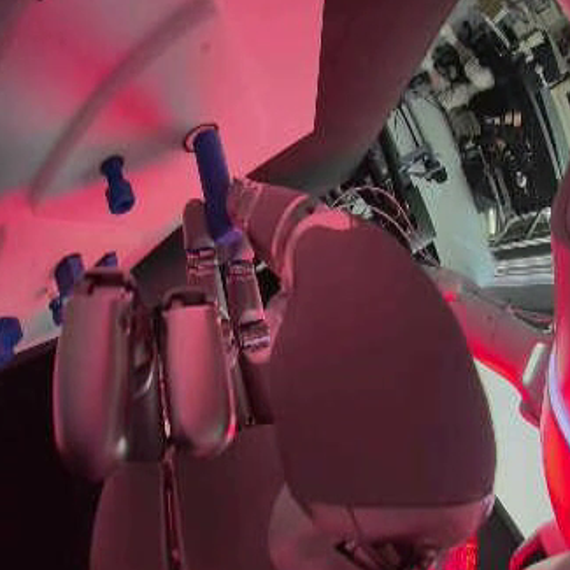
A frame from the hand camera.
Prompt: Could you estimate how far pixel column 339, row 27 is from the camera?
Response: Its depth is about 10.2 cm.

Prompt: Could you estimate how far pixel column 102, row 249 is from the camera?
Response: Its depth is about 15.2 cm.

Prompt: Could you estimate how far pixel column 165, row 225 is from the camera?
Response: Its depth is about 20.3 cm.

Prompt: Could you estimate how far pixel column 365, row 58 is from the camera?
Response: Its depth is about 14.2 cm.

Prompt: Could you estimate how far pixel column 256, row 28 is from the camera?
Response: Its depth is about 8.1 cm.

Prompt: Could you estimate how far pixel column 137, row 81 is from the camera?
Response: Its depth is about 6.7 cm.

